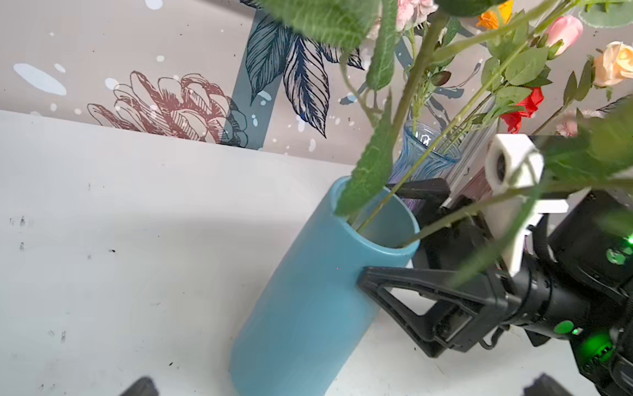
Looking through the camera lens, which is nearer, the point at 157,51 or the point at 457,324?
the point at 457,324

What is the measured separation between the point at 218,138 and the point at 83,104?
0.222m

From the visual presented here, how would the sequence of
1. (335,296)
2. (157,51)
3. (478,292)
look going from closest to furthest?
(478,292) < (335,296) < (157,51)

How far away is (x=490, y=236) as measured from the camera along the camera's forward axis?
0.264 m

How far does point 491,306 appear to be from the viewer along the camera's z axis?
0.224 metres

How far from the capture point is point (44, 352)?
361mm

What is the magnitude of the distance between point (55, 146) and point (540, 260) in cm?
62.2

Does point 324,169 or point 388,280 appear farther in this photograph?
point 324,169

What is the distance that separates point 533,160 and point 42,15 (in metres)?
0.637

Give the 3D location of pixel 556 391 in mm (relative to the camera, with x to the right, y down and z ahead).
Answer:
(54, 41, 82)

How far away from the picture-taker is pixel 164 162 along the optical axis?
0.627 metres

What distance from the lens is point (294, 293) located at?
275 mm

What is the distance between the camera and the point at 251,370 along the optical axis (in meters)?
0.325

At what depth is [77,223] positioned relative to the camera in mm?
476

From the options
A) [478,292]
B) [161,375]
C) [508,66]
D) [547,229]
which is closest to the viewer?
[478,292]

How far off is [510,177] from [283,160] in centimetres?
59.6

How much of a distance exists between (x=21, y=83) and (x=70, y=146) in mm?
112

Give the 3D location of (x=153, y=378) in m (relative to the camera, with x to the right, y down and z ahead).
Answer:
(-0.156, 0.161, 0.379)

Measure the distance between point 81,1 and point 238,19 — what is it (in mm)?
220

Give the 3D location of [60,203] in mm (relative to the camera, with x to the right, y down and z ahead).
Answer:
(-316, 5, 488)

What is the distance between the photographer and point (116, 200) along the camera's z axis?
0.528 meters

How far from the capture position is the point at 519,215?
22.6 centimetres

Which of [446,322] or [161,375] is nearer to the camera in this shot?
[446,322]
